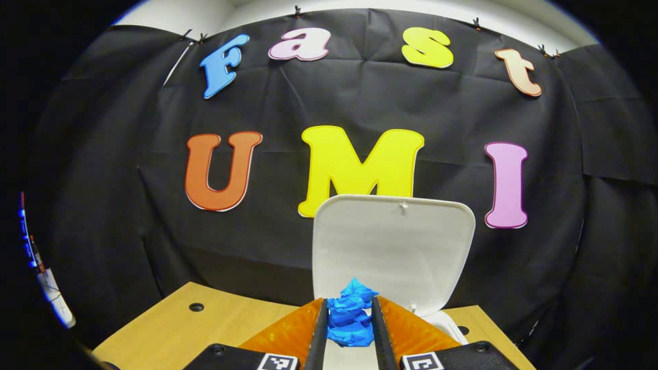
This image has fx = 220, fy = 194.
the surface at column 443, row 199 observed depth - 21 inches
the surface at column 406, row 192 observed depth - 22 inches
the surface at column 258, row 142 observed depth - 24 inches
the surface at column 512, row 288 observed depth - 17 inches
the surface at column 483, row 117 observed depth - 20 inches
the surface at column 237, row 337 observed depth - 15 inches
